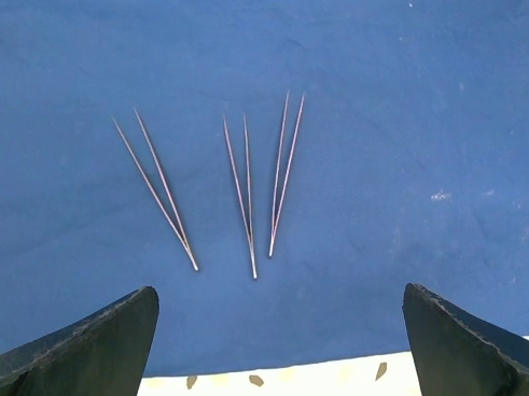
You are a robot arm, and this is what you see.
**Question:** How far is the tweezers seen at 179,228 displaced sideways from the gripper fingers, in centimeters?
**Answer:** 8.8 cm left

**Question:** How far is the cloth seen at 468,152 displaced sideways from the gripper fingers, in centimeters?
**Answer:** 15.0 cm right

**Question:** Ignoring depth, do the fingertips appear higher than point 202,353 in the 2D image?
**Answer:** yes

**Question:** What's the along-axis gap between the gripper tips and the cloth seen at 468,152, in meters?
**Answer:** 0.201 m

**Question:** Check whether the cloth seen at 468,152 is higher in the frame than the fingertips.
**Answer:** yes

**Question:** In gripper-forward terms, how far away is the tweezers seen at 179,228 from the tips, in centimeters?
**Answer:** 13.3 cm

